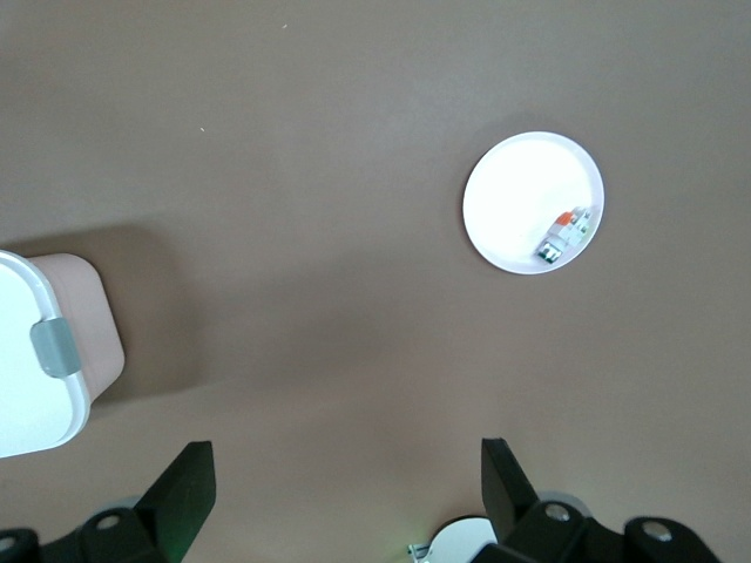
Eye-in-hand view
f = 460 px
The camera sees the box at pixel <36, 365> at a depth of 20 inches.
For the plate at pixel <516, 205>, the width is 7 inches.
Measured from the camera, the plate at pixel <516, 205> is 24 inches away.
